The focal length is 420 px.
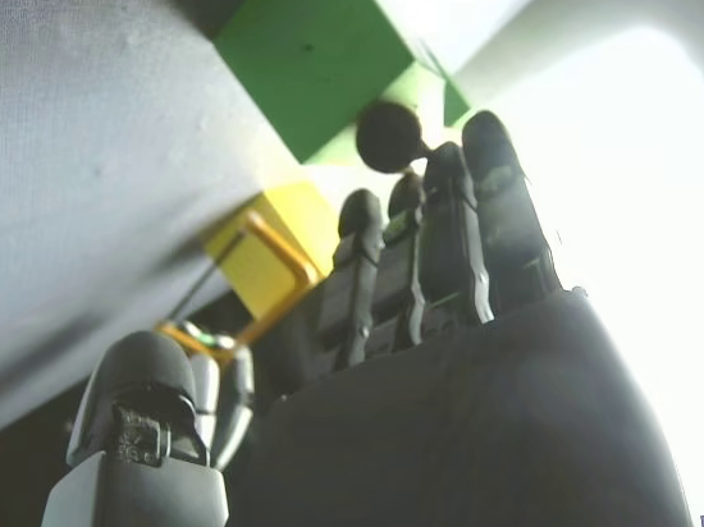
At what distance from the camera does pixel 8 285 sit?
24.8 cm

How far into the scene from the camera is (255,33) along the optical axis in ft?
0.56

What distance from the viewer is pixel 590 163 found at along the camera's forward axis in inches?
21.90

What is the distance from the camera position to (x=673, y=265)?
58.1cm

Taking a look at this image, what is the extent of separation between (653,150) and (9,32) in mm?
620

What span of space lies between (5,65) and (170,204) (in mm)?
181

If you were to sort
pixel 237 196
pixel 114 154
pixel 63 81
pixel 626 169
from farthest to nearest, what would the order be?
pixel 626 169 > pixel 237 196 > pixel 114 154 > pixel 63 81

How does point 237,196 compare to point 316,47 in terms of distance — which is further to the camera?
point 237,196

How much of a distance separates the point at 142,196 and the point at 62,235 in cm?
4.9

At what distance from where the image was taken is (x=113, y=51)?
0.15 m

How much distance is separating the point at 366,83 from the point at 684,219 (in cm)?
57.9

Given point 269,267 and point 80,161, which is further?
point 269,267

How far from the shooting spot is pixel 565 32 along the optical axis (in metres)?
0.49

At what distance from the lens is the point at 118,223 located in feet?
0.90

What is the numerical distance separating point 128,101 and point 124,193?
8.2 centimetres

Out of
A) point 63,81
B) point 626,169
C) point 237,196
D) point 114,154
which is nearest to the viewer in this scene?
point 63,81

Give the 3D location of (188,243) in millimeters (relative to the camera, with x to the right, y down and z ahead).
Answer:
(-161, -19, 423)

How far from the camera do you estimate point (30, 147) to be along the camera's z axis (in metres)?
0.16

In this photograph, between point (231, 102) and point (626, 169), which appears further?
point (626, 169)

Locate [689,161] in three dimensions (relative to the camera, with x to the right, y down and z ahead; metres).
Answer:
(0.413, -0.125, 0.507)

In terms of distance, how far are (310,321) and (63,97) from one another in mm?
838

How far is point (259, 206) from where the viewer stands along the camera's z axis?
0.43 m

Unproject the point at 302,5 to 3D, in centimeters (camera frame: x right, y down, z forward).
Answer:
(-1.8, -9.4, 16.0)
